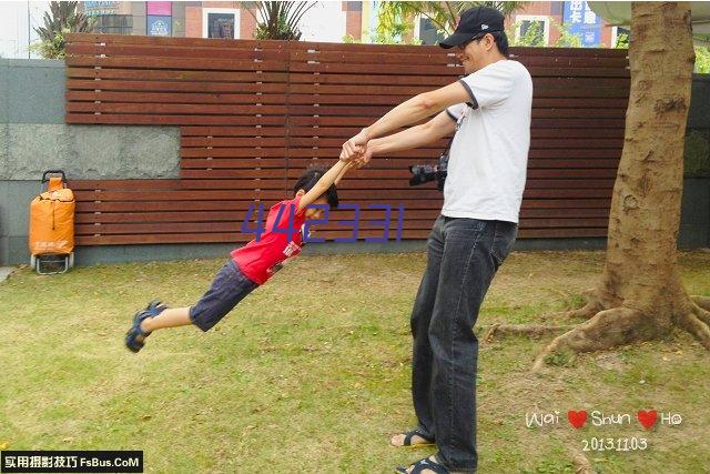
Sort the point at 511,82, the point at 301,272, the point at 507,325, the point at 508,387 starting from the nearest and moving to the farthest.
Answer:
the point at 511,82 → the point at 508,387 → the point at 507,325 → the point at 301,272

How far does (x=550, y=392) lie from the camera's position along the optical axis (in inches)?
161

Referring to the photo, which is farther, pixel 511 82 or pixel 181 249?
pixel 181 249

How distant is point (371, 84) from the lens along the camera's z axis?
7.97 meters

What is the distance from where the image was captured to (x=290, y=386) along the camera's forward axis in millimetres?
4359

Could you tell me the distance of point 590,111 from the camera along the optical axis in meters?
8.37

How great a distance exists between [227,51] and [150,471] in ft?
17.7

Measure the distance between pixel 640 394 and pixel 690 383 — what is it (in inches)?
14.2

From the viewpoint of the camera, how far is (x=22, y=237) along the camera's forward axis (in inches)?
302

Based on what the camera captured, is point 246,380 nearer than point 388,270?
Yes

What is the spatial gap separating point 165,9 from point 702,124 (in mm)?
30749

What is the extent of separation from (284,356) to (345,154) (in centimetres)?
197

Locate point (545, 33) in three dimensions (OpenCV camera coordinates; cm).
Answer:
(907, -968, 3331)

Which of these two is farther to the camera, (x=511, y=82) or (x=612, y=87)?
(x=612, y=87)

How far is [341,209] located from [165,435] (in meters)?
4.62

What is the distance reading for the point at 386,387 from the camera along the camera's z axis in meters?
4.33

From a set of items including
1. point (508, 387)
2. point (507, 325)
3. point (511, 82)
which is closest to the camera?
point (511, 82)

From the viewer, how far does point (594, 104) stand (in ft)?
27.4

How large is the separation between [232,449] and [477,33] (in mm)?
2356

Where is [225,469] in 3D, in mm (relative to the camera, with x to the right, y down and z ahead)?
(-629, 1128, 3400)

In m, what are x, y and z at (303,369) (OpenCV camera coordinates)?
(-0.34, 0.88, 4.64)

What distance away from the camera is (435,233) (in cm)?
330

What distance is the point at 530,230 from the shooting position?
27.5 ft
